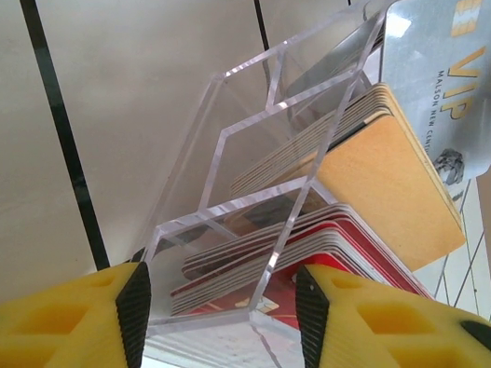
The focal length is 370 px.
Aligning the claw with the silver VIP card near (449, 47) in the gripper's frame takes 7 centimeters to the right and 5 centimeters up.
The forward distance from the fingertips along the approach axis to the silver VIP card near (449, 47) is 4 centimeters.
